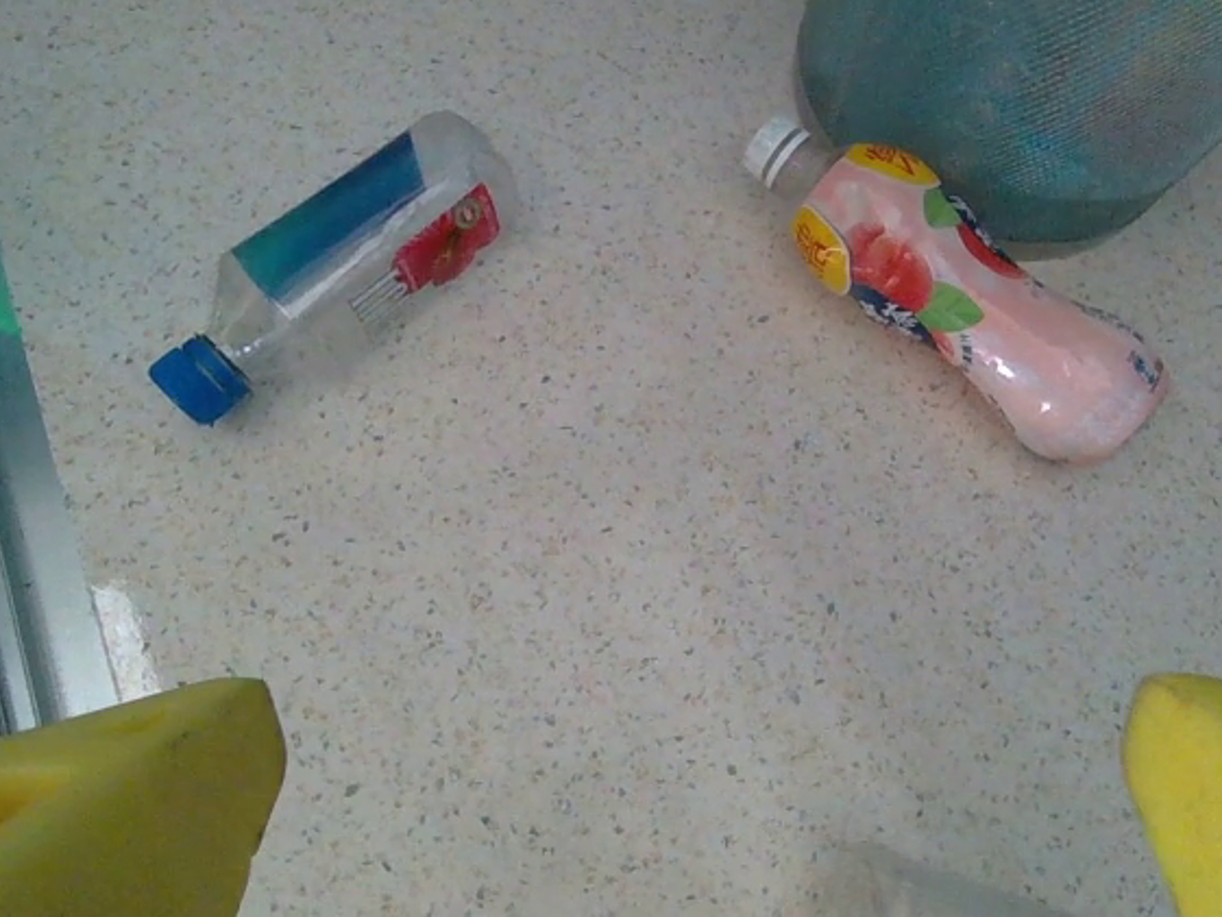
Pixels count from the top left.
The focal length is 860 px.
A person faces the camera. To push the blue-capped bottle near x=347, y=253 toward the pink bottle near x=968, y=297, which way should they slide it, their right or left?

Left

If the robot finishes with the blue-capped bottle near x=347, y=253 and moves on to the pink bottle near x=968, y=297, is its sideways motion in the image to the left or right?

Right

